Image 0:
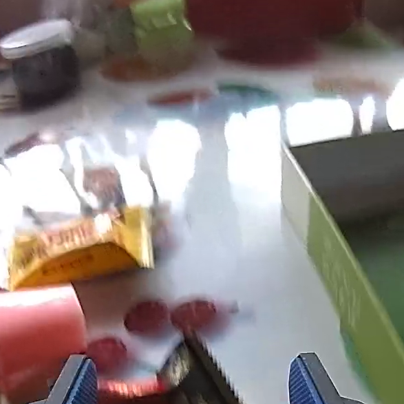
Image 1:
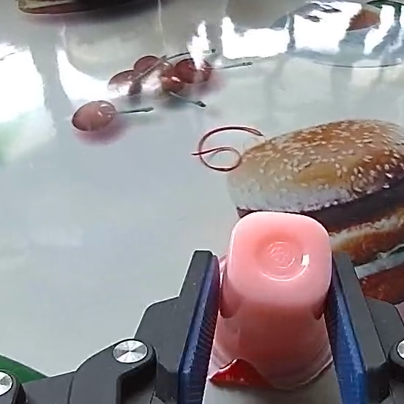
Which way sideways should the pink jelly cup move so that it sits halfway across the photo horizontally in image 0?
right
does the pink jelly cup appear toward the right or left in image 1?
right
